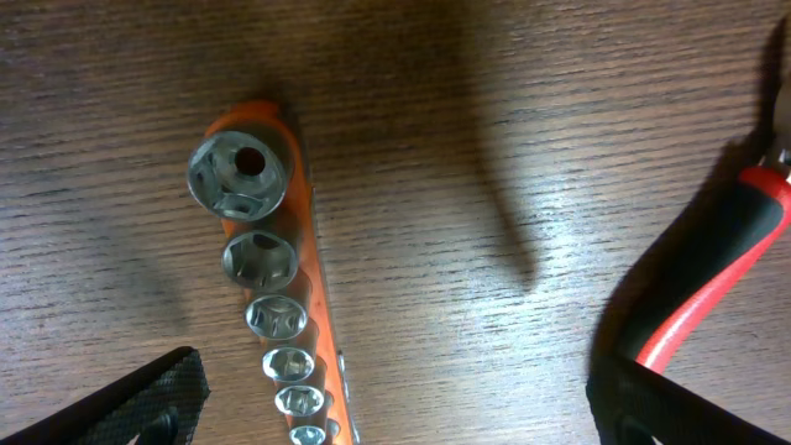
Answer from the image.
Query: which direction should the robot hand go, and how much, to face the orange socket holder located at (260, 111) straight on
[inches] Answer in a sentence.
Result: The gripper is lined up with the orange socket holder once it moves 1.0 inches left and 2.3 inches up.
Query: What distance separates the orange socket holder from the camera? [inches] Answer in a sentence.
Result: The camera depth at the orange socket holder is 2.9 inches.
